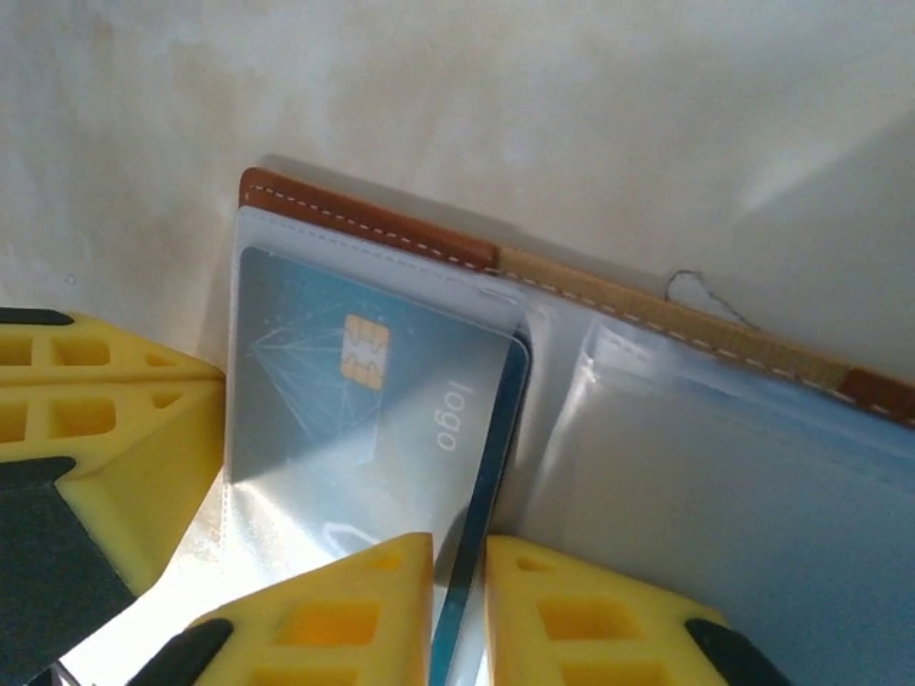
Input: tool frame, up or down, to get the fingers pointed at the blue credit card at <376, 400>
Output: up
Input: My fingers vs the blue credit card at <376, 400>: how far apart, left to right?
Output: left 1.4 cm
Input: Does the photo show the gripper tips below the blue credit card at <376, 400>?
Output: yes
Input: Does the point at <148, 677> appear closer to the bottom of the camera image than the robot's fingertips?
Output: yes
